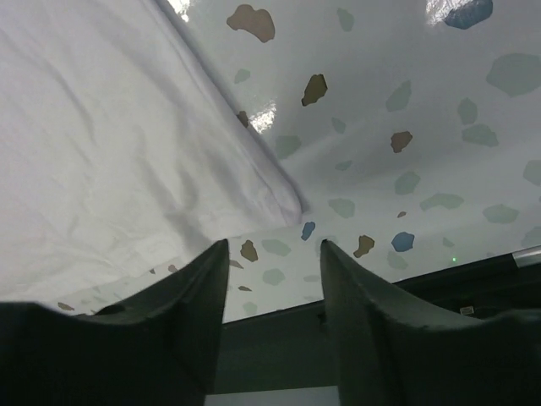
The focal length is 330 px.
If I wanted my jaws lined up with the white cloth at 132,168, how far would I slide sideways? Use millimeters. left: 84
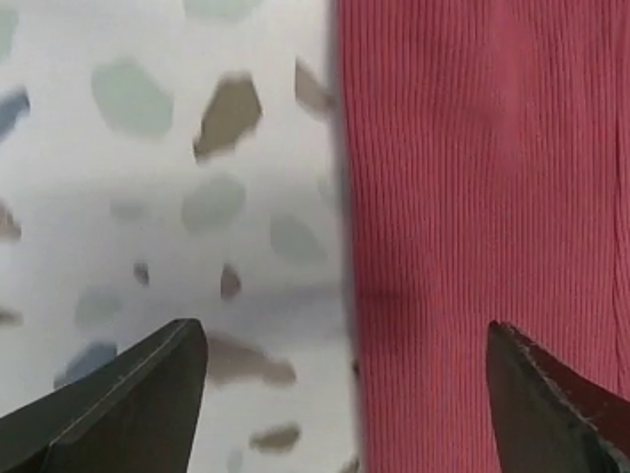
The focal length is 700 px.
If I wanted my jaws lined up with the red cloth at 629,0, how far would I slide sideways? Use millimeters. right: 73
